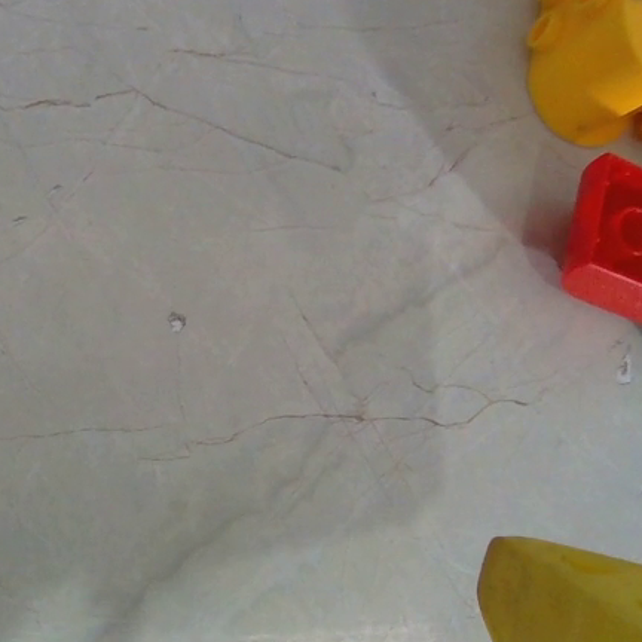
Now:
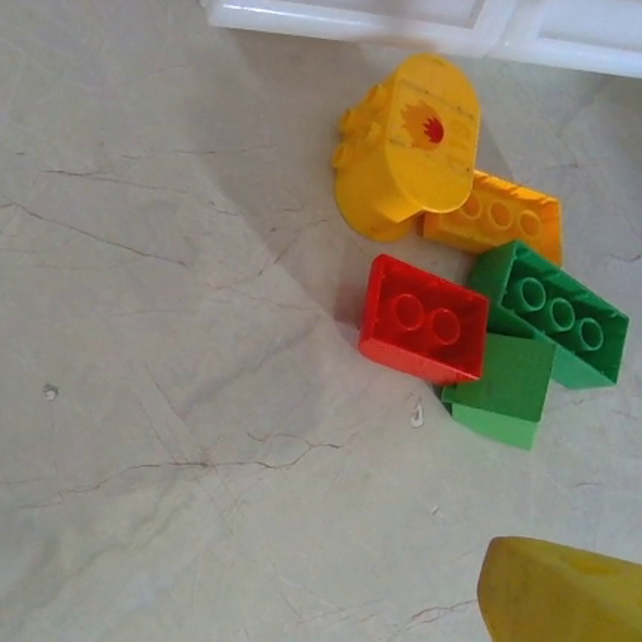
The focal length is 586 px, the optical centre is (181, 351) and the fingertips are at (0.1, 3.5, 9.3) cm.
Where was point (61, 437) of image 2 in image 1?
[189, 377]
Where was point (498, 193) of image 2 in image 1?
out of view
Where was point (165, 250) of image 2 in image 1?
[315, 151]
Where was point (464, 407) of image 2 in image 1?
out of view
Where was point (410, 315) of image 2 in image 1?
[640, 236]
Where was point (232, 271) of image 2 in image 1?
[397, 179]
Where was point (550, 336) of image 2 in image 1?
out of view
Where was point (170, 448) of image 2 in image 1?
[318, 396]
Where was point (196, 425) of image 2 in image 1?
[351, 370]
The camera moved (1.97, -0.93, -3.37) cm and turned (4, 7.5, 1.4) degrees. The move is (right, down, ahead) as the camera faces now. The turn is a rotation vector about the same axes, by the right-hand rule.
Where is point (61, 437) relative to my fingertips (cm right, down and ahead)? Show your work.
Match in image 1: (189, 377)
Lens distortion: small
Corrected for the turn = (189, 377) rotated by (-4, -7.5, -1.4) degrees = (113, 419)
Shift in x = 113 - 61 = 52 px
Pixels from centre = 113 - 181 = -68 px
Depth = (focal length · move right - pixels from centre · move ahead) / shift = (586 · 1.97 - (-68) · (-3.37)) / 52 = (1154.42 - 229.16) / 52 = 925.26 / 52 = 17.8 cm
Right of the camera = (x - centre x) · depth / focal length = (61 - 181) · 17.8 / 586 = -3.6 cm
Down from the camera = (y - centre y) · depth / focal length = (437 - 351) · 17.8 / 586 = 2.6 cm
Offset = (right, down, depth) - fingertips = (-3.6, 2.6, 17.8) - (0.1, 3.5, 9.3) = (-3.7, -0.9, 8.5) cm
Would closing now pinch that exact spot? no
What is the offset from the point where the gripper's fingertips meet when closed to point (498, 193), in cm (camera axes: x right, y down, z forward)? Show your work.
Match in image 1: out of view, so can't triangulate
Depth ≈ 24.3 cm
Right of the camera ≈ 13.3 cm
Down from the camera ≈ -6.6 cm
Offset = (right, down, depth) - fingertips = (13.3, -6.6, 24.3) - (0.1, 3.5, 9.3) = (13.2, -10.1, 15.0) cm
Would closing now pinch that exact spot? no
